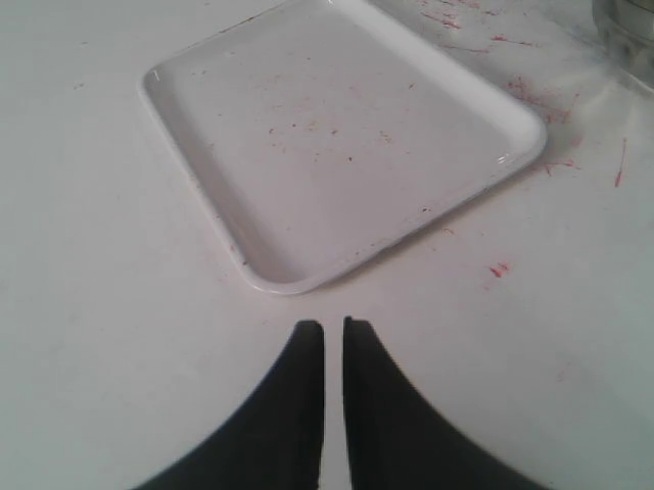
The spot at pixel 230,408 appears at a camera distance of 293 millimeters.
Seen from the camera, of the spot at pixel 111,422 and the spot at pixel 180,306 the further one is the spot at pixel 180,306.
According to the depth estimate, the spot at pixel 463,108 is 419 millimeters from the camera.
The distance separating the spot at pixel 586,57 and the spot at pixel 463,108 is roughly 128 millimeters.
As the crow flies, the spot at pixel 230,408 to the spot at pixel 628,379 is 218 millimeters.
